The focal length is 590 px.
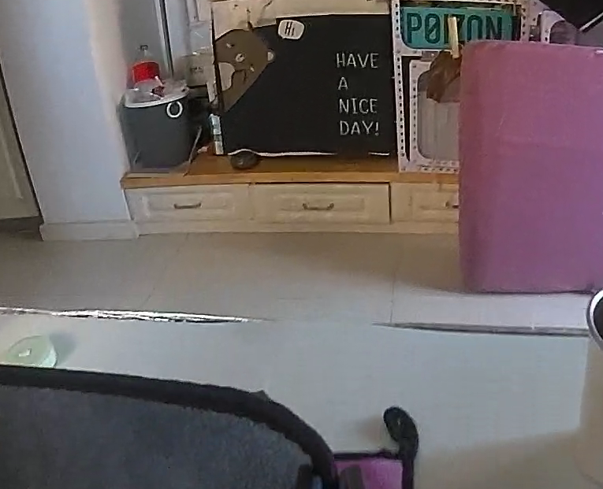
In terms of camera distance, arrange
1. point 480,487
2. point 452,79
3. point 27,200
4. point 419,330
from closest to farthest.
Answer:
point 480,487, point 419,330, point 452,79, point 27,200

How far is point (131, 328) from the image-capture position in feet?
1.557

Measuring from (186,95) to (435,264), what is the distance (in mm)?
1100

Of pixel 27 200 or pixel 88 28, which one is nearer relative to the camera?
pixel 88 28

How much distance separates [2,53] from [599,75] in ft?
6.558

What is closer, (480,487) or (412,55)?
(480,487)

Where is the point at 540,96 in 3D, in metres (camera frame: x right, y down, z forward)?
(0.627, -0.414, 1.449)

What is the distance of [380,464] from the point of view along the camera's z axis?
0.320m

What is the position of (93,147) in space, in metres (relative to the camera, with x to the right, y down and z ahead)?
(-0.772, -0.378, 2.080)

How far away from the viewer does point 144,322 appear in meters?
0.482

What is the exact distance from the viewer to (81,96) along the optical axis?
1978 mm

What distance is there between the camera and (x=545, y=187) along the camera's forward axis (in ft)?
5.043

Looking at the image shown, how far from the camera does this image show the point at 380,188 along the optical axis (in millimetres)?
1930

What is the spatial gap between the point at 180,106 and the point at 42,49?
0.571m

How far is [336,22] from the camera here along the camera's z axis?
1758 millimetres

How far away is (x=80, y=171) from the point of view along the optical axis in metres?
2.137

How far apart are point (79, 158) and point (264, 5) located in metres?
0.895

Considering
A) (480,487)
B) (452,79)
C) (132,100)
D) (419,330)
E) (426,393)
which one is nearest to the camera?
(480,487)

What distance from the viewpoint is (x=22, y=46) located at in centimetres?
190.9

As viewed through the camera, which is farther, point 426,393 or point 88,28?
point 88,28

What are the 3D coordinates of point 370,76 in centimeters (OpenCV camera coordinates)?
(21.2, -54.1, 181.8)

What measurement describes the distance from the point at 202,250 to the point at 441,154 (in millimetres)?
887

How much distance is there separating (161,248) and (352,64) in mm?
941
